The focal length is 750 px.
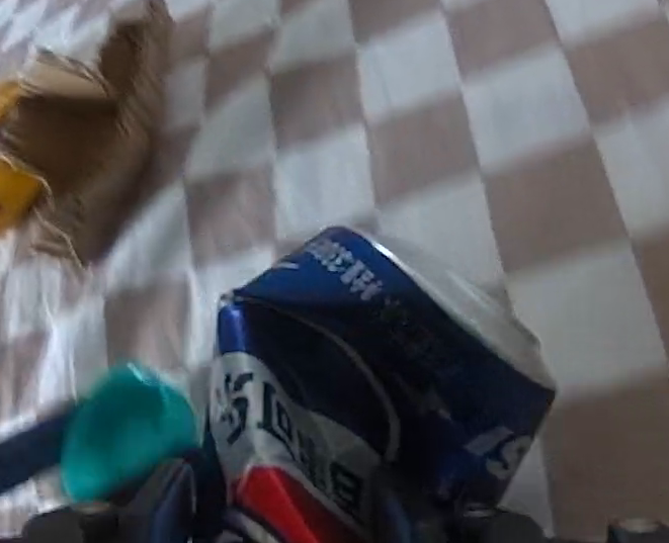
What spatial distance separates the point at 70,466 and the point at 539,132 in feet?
0.60

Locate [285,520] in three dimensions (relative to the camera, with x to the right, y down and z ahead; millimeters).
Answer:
(-7, 37, 108)

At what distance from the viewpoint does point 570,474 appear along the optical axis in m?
0.18

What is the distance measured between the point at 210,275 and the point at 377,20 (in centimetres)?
12.1

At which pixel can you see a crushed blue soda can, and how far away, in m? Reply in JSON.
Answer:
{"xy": [373, 380], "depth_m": 0.117}

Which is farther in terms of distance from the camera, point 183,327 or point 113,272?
point 113,272

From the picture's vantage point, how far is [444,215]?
0.24 metres

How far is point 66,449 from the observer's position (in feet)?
0.74

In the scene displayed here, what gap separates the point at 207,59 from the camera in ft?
1.09

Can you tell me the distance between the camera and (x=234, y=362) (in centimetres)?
11.9

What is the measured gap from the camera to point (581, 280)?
0.20 metres

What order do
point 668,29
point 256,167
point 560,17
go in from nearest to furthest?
point 668,29, point 560,17, point 256,167

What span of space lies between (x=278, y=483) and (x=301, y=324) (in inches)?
1.01

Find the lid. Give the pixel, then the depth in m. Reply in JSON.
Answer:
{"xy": [126, 431], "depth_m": 0.222}

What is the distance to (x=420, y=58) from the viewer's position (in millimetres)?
271

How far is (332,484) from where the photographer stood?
0.374 ft

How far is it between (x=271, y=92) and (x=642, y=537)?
9.73 inches

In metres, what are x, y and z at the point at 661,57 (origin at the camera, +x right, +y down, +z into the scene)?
(0.106, -0.069, 0.221)

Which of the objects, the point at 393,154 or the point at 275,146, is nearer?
the point at 393,154
